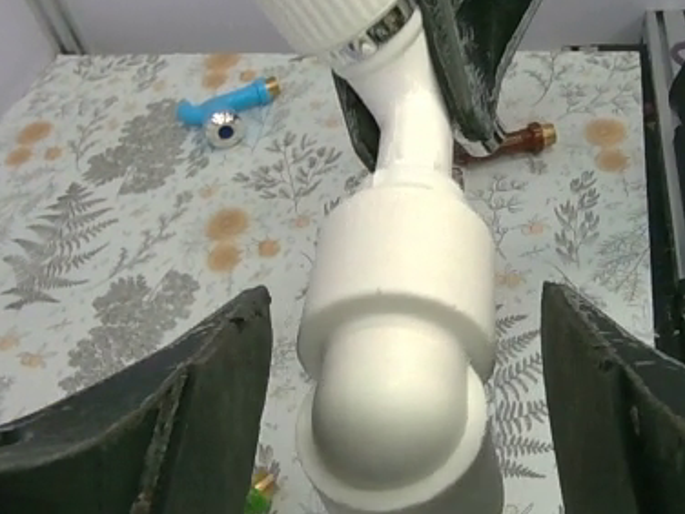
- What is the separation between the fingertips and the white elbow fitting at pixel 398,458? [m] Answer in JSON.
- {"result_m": 0.046}
